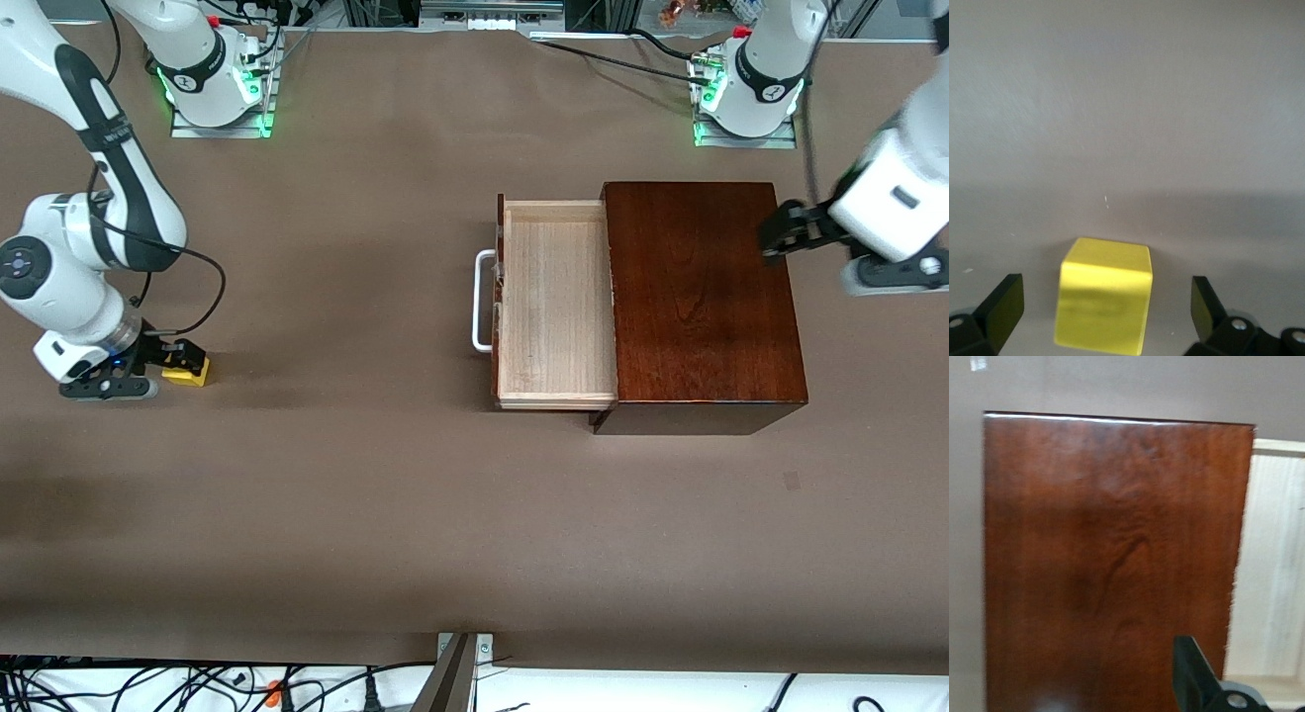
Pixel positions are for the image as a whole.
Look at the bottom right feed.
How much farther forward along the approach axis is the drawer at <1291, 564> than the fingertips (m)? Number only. 0.321
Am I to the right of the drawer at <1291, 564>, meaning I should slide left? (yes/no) No
